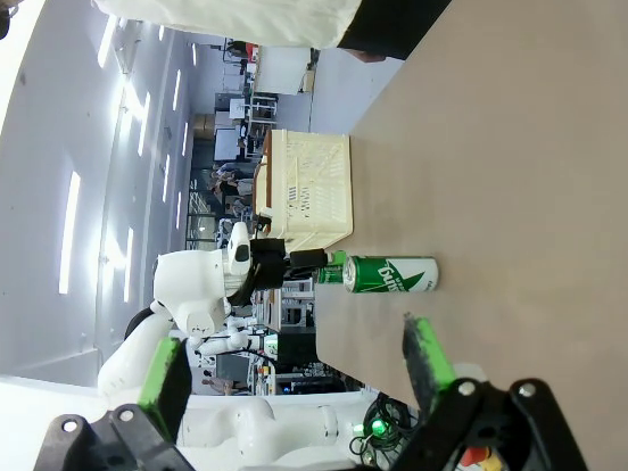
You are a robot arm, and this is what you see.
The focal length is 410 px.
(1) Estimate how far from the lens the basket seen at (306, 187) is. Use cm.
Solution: 95.2
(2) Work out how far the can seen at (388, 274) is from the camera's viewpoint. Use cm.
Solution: 55.6
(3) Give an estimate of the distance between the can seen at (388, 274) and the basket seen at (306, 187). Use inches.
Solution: 17.3
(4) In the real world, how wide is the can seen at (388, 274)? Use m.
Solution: 0.049
